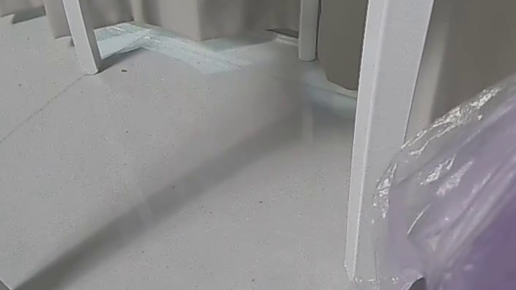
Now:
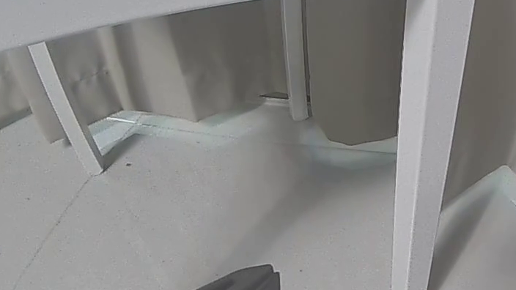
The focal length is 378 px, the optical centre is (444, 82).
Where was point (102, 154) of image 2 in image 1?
[102, 58]
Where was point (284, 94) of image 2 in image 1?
[294, 31]
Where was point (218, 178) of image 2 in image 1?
[207, 97]
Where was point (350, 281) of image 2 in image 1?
[310, 223]
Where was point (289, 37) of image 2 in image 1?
out of view
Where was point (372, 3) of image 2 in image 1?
out of view
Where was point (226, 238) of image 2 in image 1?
[196, 155]
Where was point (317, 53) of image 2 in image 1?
out of view
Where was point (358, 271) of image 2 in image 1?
[322, 214]
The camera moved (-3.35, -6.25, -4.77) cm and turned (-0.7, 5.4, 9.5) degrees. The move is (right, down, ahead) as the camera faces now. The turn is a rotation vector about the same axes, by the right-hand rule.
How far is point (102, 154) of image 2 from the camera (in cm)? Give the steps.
Match in image 1: (102, 58)
Lens distortion: too large to triangulate
Depth ≈ 45.1 cm
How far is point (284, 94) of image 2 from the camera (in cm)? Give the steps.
Match in image 1: (294, 31)
Lens distortion: too large to triangulate
Depth ≈ 56.4 cm
